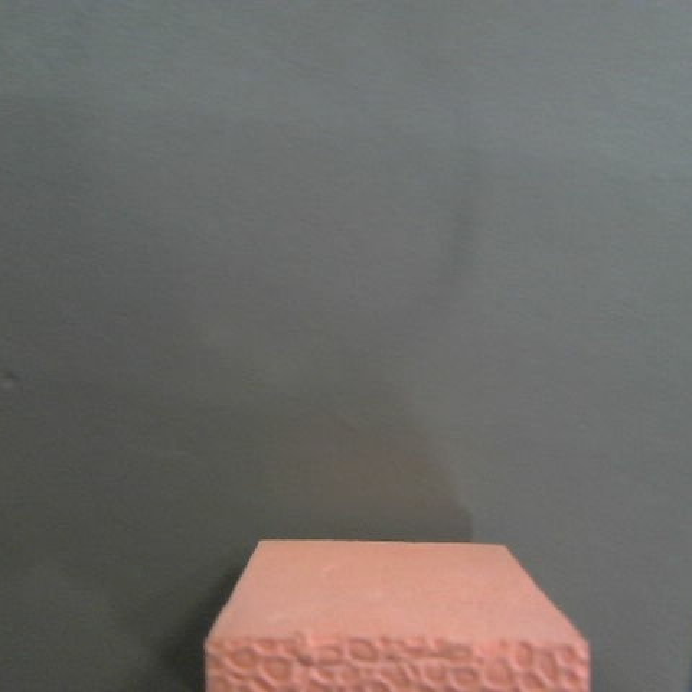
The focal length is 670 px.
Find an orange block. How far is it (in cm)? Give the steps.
Position in the image: (323, 616)
Endpoints: (219, 616), (564, 616)
Size in pixels = 564 - 219 = 345 px
Actual size ~ 5.9 cm
Depth = focal length * actual size / size in pixels = 670 * 5.9 / 345 = 11.5 cm
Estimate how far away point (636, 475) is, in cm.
17.2
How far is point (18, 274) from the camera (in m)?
0.181
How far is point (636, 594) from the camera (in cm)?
17.2
